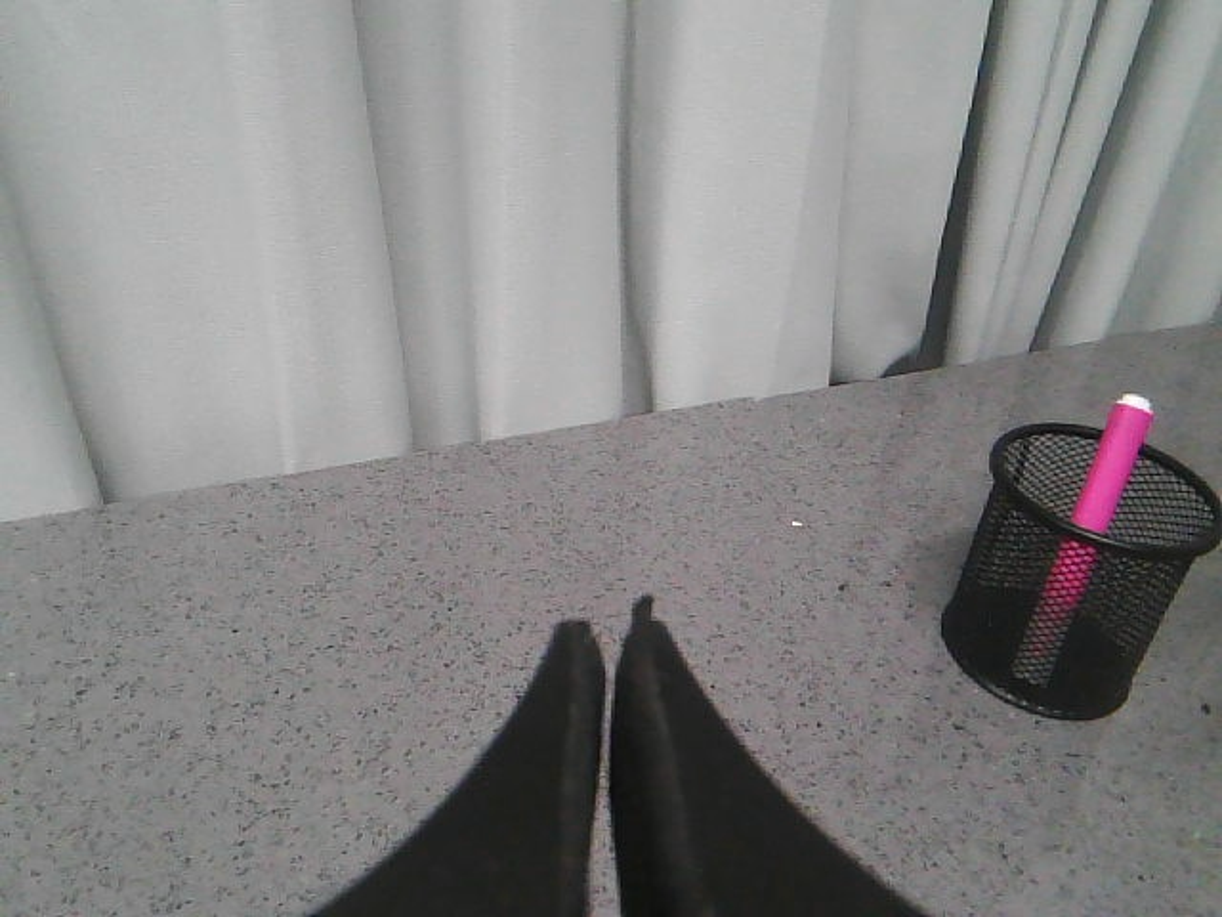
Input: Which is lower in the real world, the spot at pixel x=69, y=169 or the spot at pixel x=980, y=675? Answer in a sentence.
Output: The spot at pixel x=980, y=675 is lower.
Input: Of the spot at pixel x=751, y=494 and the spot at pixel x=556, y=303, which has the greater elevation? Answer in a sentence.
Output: The spot at pixel x=556, y=303 is higher.
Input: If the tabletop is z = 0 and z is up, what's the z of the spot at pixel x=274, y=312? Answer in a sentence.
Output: Its height is 101 mm.
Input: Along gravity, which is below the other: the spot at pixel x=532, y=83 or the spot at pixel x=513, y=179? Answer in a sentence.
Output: It's the spot at pixel x=513, y=179.
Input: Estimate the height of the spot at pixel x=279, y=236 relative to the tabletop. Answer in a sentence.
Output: It's 141 mm up.
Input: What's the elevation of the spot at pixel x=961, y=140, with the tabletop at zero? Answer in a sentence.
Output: Its height is 154 mm.
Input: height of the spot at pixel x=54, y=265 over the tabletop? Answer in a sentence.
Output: It's 116 mm up.
